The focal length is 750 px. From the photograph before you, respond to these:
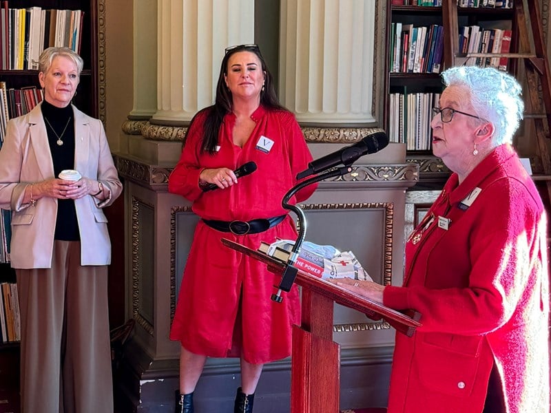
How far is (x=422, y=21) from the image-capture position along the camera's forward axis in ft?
15.3

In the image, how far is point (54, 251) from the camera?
9.87 ft

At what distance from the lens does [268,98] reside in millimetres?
3125

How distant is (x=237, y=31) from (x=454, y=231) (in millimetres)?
1877

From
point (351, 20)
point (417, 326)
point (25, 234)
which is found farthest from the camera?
point (351, 20)

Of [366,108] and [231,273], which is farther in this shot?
[366,108]

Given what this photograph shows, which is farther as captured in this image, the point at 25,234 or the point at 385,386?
the point at 385,386

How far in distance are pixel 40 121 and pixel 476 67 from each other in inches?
69.3

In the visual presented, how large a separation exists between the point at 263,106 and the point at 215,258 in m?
0.66

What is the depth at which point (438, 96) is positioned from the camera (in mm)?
4527

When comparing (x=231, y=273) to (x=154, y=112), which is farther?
(x=154, y=112)

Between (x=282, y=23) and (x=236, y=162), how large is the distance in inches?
41.9

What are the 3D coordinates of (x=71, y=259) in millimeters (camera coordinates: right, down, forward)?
(-831, 217, 3041)

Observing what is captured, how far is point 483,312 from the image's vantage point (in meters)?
1.77

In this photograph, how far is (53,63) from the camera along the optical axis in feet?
9.69

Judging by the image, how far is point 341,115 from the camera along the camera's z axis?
142 inches

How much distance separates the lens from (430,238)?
204 cm

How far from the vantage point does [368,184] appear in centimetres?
361

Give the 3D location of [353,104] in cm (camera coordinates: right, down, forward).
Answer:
(38, -50, 363)

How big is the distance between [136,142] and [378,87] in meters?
1.49

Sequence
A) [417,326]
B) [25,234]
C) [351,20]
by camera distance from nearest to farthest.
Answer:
[417,326], [25,234], [351,20]

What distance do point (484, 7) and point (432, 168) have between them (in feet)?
3.34

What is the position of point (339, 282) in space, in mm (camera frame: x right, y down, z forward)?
(158, 187, 1840)
